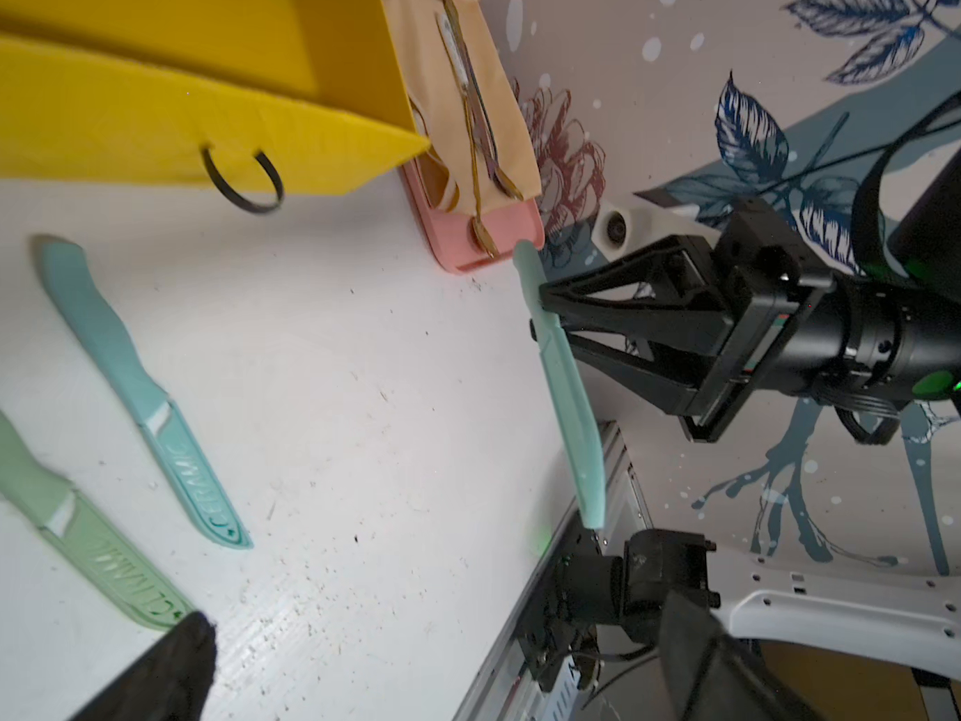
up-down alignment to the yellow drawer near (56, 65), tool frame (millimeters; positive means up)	97
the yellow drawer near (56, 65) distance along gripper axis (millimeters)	72
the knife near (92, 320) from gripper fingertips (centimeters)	22
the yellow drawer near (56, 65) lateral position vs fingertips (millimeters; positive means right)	-95
